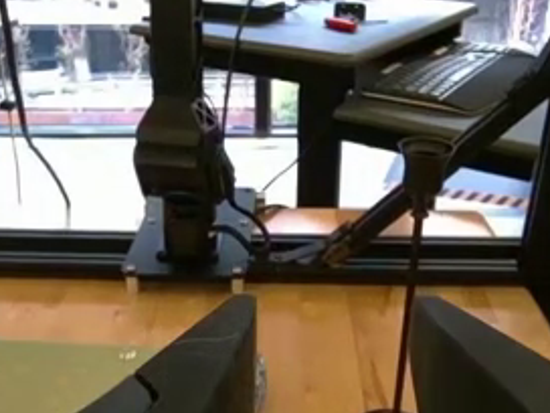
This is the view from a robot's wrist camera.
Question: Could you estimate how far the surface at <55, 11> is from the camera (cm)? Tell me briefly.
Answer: The z-distance from the camera to the surface at <55, 11> is 339 centimetres.

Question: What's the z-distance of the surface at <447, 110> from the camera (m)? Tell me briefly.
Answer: In this image, the depth of the surface at <447, 110> is roughly 1.00 metres.

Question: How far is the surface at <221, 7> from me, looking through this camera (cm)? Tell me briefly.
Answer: The distance between the lens and the surface at <221, 7> is 121 centimetres.

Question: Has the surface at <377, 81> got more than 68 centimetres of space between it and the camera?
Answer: Yes.

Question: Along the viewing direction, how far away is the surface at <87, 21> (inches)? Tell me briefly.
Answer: From the lens, the surface at <87, 21> is about 134 inches away.

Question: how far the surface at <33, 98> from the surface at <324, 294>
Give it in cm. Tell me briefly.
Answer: The distance of the surface at <33, 98> from the surface at <324, 294> is about 326 centimetres.

